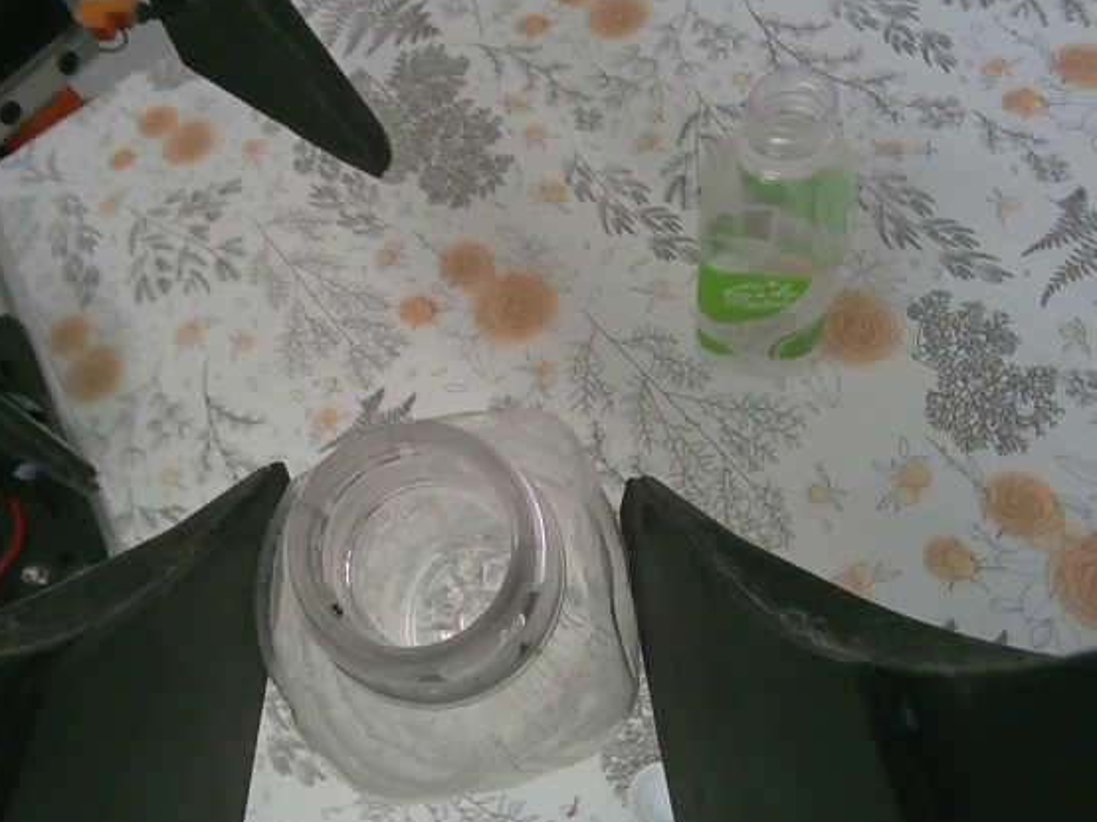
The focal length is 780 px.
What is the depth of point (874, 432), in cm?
36.0
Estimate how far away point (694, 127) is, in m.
0.45
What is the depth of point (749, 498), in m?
0.36
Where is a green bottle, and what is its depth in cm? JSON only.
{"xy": [777, 214], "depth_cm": 28.0}
